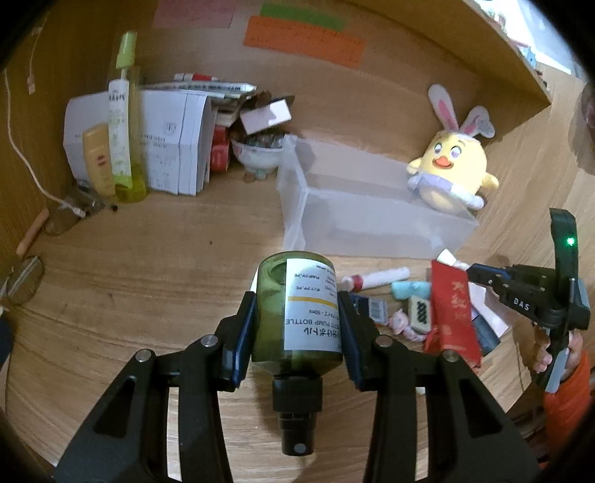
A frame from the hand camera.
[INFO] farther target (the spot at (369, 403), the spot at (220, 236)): the spot at (220, 236)
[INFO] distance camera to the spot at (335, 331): 4 inches
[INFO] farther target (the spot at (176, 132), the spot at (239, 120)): the spot at (239, 120)
